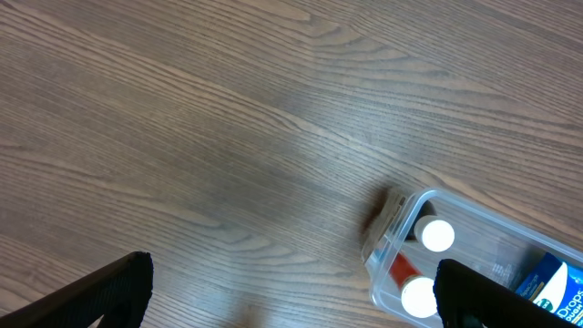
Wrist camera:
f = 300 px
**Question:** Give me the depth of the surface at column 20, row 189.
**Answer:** 0.372 m

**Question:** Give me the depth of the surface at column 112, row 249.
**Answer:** 0.380 m

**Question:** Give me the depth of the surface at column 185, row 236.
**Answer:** 0.379 m

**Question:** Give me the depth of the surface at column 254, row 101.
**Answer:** 0.366 m

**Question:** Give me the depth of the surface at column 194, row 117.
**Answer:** 0.367 m

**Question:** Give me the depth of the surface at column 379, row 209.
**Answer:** 0.380 m

